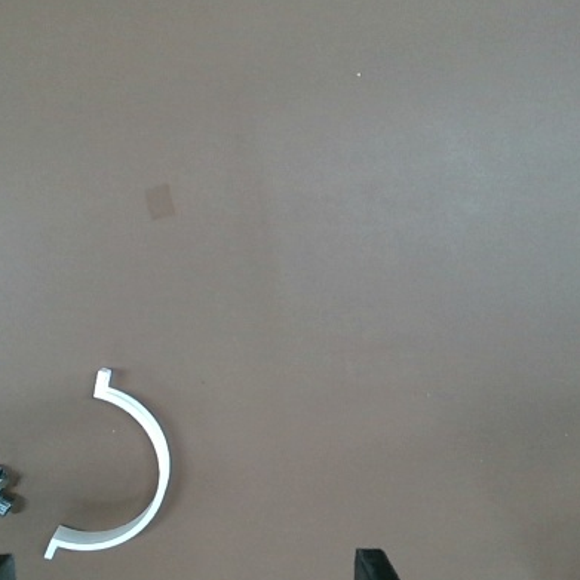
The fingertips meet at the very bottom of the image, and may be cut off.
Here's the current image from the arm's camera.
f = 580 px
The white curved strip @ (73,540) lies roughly 426 mm from the fingertips.
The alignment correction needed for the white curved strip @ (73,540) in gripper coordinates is 135 mm left and 156 mm down.
